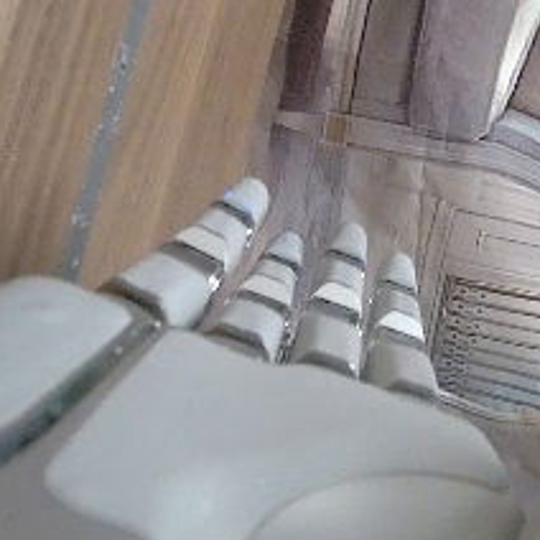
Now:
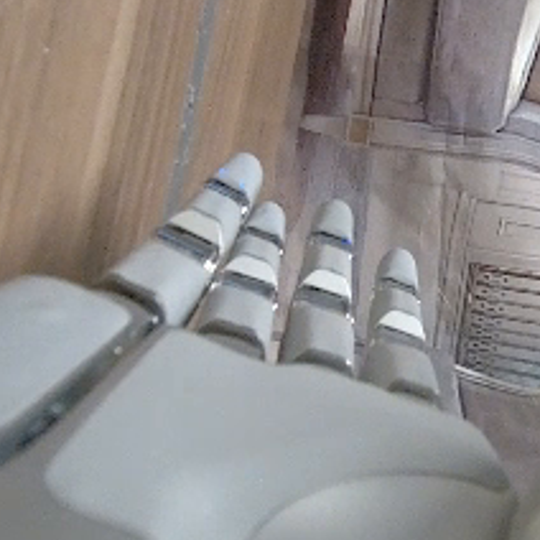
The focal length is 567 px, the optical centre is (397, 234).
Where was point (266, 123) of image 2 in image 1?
[233, 113]
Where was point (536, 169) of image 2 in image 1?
[520, 181]
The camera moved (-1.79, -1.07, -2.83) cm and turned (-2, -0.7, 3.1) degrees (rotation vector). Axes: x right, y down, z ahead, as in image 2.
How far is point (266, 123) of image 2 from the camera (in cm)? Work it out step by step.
Same point in image 1: (233, 113)
Lens distortion: small, but non-square pixels can throw off triangulation
Depth ≈ 43.2 cm
